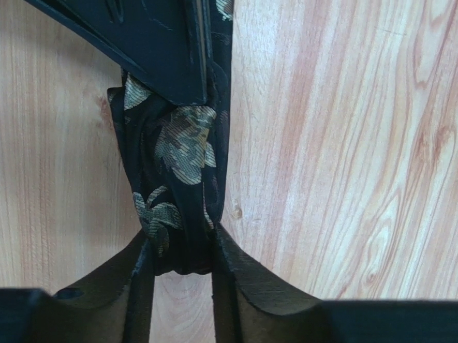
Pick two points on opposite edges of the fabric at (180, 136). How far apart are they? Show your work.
Actual size ≈ 4.3 cm
Edge pixels: (115, 134), (228, 138)
Size in the image = √((228 − 115)² + (138 − 134)²) = 113 px
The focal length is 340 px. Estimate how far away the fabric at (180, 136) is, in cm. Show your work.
Distance from the camera = focal length × actual size ÷ size in the image = 340 × 4.3 ÷ 113 = 12.9 cm
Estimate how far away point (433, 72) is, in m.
0.141
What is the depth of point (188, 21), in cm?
10.0
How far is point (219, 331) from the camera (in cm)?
10.5
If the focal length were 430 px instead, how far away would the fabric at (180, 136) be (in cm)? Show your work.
Distance from the camera = focal length × actual size ÷ size in the image = 430 × 4.3 ÷ 113 = 16.4 cm
